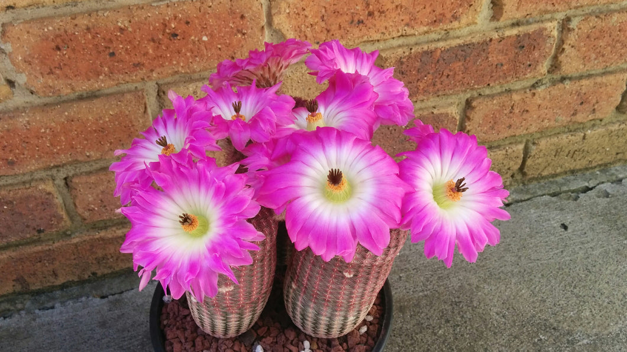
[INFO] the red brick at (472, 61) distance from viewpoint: 72.0 centimeters
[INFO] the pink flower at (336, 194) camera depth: 42.4 centimeters
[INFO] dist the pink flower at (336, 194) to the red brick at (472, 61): 35.6 centimeters
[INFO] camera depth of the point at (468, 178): 45.2 centimeters
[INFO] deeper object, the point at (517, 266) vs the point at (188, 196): the point at (517, 266)
